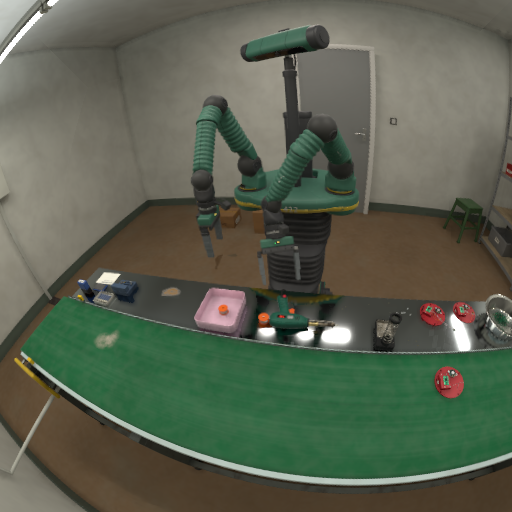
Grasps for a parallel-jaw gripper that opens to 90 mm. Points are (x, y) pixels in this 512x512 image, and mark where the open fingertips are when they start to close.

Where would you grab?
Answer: [[384, 320], [401, 328]]

